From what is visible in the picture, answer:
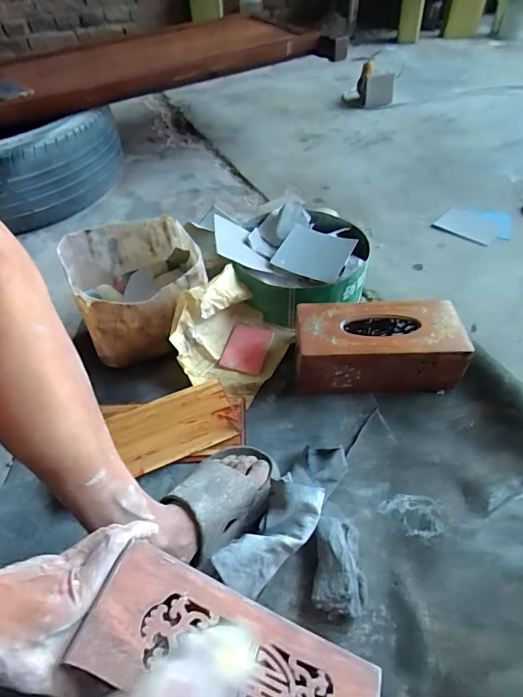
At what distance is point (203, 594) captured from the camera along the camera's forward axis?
36.0 centimetres

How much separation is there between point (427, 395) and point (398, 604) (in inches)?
12.60

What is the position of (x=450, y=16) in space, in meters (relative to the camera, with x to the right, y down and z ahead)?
(0.870, -1.527, 1.977)

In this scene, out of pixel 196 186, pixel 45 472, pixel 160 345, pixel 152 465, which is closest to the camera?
pixel 45 472

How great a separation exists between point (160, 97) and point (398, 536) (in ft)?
5.59

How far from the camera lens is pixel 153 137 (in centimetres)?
143.5

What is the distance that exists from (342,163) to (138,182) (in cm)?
58.2

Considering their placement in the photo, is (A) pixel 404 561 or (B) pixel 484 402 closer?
(A) pixel 404 561

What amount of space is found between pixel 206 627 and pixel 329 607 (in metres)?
0.21

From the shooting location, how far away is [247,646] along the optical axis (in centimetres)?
34.7

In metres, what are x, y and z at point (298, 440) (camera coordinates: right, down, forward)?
(0.056, 0.141, 0.660)

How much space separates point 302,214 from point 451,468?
0.56m

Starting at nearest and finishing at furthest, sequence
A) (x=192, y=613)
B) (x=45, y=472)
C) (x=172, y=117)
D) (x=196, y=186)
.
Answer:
(x=192, y=613)
(x=45, y=472)
(x=196, y=186)
(x=172, y=117)

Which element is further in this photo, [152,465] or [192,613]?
[152,465]

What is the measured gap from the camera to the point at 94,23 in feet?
6.86

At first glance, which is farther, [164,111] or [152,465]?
[164,111]

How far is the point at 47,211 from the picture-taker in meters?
1.06

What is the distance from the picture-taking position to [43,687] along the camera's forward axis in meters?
0.30

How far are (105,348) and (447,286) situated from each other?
663 millimetres

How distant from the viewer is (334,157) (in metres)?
1.25

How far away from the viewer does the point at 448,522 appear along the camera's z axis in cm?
56.2

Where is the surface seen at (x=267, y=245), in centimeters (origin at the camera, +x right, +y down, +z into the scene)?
(1.2, -21.4, 89.0)

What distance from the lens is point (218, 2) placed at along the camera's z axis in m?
2.04
